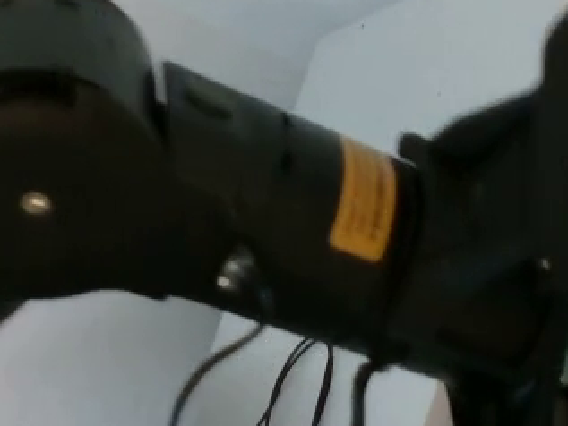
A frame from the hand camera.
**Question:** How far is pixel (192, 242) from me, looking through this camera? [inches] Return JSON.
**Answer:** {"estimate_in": 11.0}

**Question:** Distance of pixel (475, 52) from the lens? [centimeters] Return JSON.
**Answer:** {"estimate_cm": 88.3}

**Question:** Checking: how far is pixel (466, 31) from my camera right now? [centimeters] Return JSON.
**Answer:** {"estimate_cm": 91.9}

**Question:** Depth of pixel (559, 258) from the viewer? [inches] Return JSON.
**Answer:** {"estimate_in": 10.7}

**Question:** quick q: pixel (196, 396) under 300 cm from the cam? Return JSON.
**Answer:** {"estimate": true}

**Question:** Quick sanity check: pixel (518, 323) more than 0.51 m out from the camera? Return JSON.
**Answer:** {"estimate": false}

